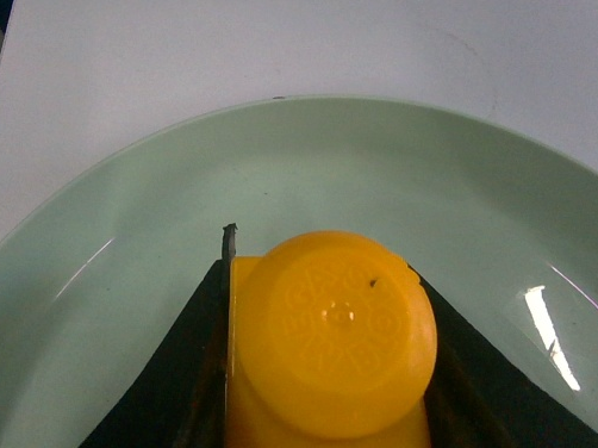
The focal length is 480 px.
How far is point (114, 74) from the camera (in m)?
0.171
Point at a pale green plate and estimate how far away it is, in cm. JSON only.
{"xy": [112, 235], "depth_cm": 12.5}
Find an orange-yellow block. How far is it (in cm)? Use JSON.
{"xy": [331, 354], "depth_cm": 6.6}
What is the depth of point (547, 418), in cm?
6.4
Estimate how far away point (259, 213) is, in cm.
13.0
